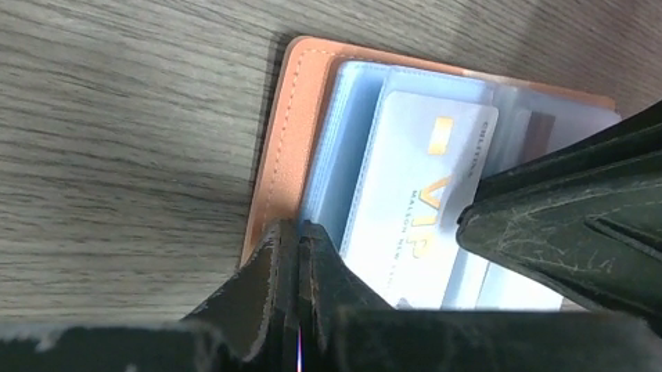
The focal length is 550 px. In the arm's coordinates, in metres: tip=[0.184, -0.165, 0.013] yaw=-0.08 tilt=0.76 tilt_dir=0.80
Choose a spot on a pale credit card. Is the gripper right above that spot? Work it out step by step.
Pale credit card: at (428, 141)
Going straight down, the gripper lands at: (283, 226)
Error right in the picture ≈ 0.042 m
Error up in the picture ≈ 0.021 m
Picture right, in the arm's axes = (cos(yaw), sin(yaw)) = (cos(-0.08), sin(-0.08)) = (0.997, -0.080)
Picture up, in the arm's axes = (-sin(yaw), cos(yaw)) = (0.080, 0.997)
Move = error right × picture right + error up × picture up = 0.042 × (0.997, -0.080) + 0.021 × (0.080, 0.997) = (0.044, 0.018) m
Target = tip + move = (0.184, -0.165) + (0.044, 0.018) = (0.228, -0.147) m
Length of the move = √(0.044² + 0.018²) = 0.048 m
Lined up (within 0.02 m)? 0.048 ≥ 0.02, so no
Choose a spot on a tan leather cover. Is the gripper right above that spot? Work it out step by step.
Tan leather cover: at (312, 61)
Going straight down, the gripper lands at: (283, 226)
Error right in the picture ≈ 0.006 m
Error up in the picture ≈ 0.046 m
Picture right, in the arm's axes = (cos(yaw), sin(yaw)) = (cos(-0.08), sin(-0.08)) = (0.997, -0.080)
Picture up, in the arm's axes = (-sin(yaw), cos(yaw)) = (0.080, 0.997)
Move = error right × picture right + error up × picture up = 0.006 × (0.997, -0.080) + 0.046 × (0.080, 0.997) = (0.010, 0.045) m
Target = tip + move = (0.184, -0.165) + (0.010, 0.045) = (0.194, -0.120) m
Length of the move = √(0.010² + 0.045²) = 0.046 m
Lined up (within 0.02 m)? 0.046 ≥ 0.02, so no
